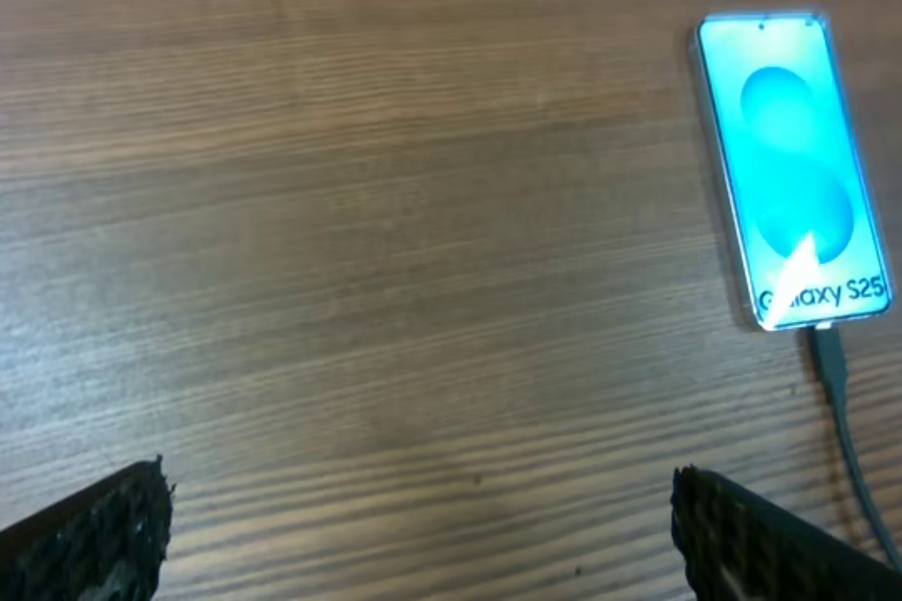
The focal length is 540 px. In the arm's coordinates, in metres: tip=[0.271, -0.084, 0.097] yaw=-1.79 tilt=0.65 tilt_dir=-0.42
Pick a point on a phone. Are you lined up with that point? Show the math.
Phone: pixel (807, 242)
Spot straight below the gripper: (384, 442)
Offset right in the image ~ 0.189 m
Offset up in the image ~ 0.088 m
Image right, in the arm's axes = (cos(yaw), sin(yaw)) = (cos(-1.79), sin(-1.79)) = (-0.217, -0.976)
Image up, in the arm's axes = (-sin(yaw), cos(yaw)) = (0.976, -0.217)
Move = offset right * image right + offset up * image up = 0.189 * (-0.217, -0.976) + 0.088 * (0.976, -0.217) = (0.045, -0.204) m
New position = tip + move = (0.271, -0.084) + (0.045, -0.204) = (0.316, -0.288) m
Distance to move = sqrt(0.045**2 + (-0.204)**2) = 0.209 m
Lined up (within 0.02 m)? 0.209 >= 0.02, so no
